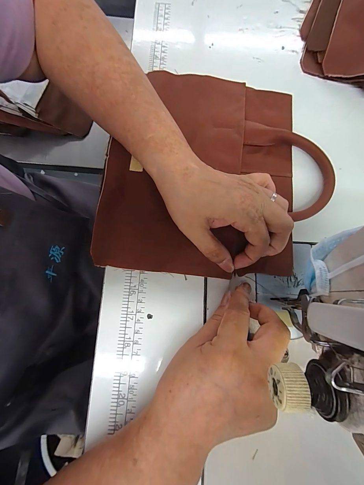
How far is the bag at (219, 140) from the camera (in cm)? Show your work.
Edges: (102, 177), (334, 177)
Physical span ~ 26.8 cm
Span in the image = 334 - 102 = 232 px
Focal length ~ 220 px
Depth = focal length * physical span / span in the image = 220 * 26.8 / 232 = 25.4 cm
